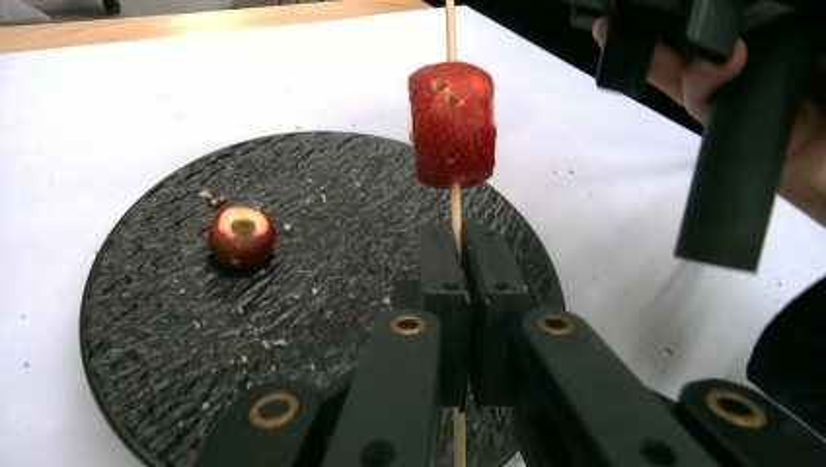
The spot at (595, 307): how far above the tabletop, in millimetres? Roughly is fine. 0 mm.
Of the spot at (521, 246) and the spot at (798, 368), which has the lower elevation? The spot at (521, 246).
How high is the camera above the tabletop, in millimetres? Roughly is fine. 175 mm.
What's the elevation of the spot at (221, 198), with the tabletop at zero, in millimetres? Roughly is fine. 16 mm.
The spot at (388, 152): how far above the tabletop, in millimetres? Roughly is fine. 20 mm.
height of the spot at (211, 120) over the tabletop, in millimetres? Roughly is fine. 0 mm.
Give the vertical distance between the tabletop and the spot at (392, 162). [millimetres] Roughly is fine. 17 mm.
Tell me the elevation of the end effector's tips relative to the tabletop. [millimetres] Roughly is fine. 92 mm.
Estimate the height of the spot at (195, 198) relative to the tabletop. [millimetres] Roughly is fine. 18 mm.
